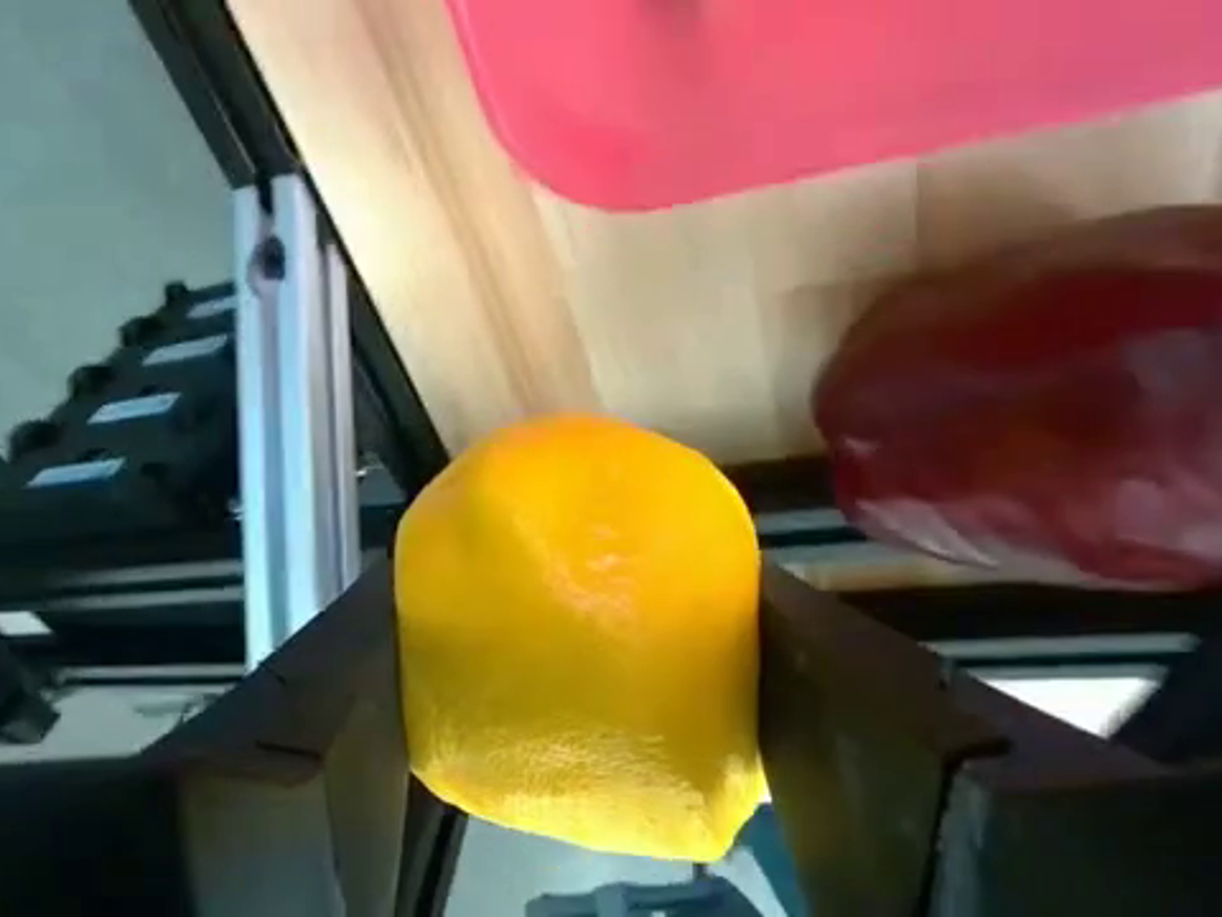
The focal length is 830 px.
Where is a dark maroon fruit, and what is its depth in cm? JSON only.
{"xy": [1083, 396], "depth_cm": 13.7}
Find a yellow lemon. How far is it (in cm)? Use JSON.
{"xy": [571, 625], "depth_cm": 8.6}
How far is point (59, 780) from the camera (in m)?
0.036
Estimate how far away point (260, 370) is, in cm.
19.9
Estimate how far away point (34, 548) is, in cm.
31.4
